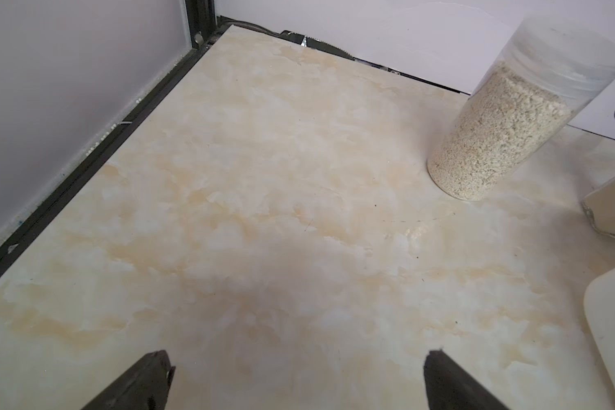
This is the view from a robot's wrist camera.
In the pointing direction, the distance still to close between the jaws and the taller jar at (556,63) is 0.124m.
Compared with the jaws, the taller jar at (556,63) is off to the right.
The TCP, moving up or down in the tool frame to center on the taller jar at (556,63), needs to go 0.089m up.
